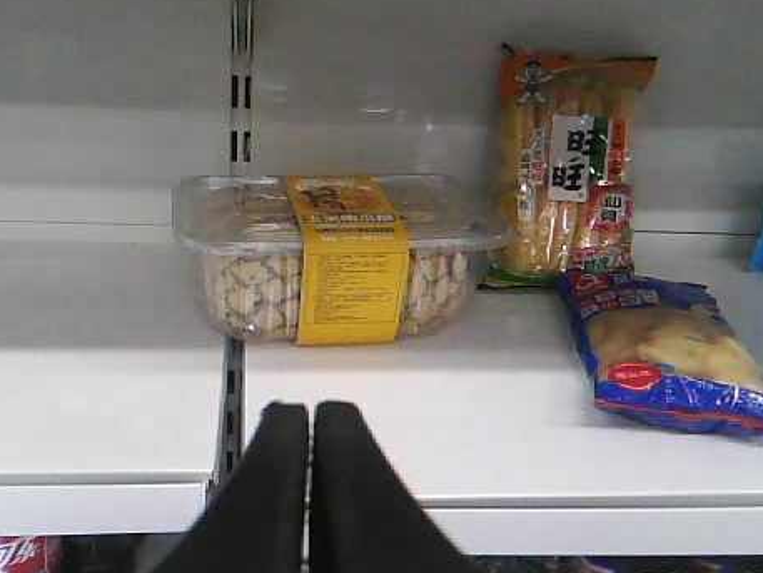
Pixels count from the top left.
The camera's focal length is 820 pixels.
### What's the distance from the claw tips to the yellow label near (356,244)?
About 43.0 centimetres from the yellow label near (356,244).

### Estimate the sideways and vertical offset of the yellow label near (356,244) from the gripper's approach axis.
Shift 3.4 centimetres to the right and 12.0 centimetres down.

